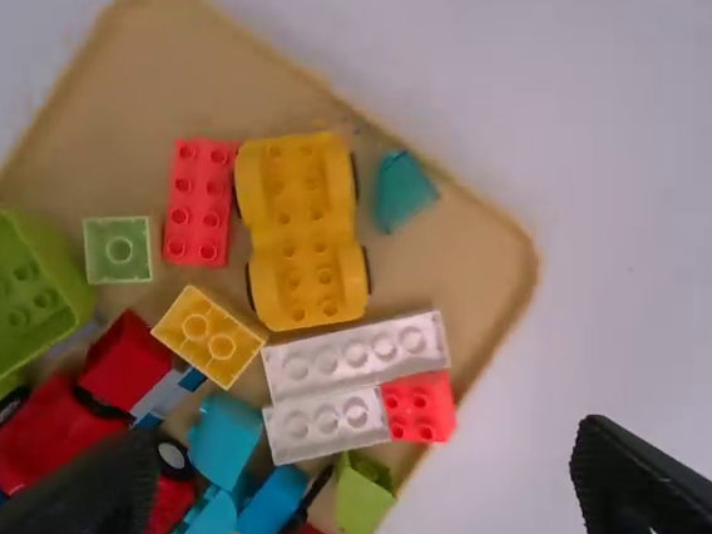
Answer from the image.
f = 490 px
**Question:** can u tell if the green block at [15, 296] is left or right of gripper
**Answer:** Left

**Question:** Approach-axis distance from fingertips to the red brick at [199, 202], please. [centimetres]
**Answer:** About 17.9 cm

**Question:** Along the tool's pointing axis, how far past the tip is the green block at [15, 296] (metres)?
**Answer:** About 0.145 m

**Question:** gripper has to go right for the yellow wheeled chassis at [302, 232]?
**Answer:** No

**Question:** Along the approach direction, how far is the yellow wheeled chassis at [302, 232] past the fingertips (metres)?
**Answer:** About 0.166 m

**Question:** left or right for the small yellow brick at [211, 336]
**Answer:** Left

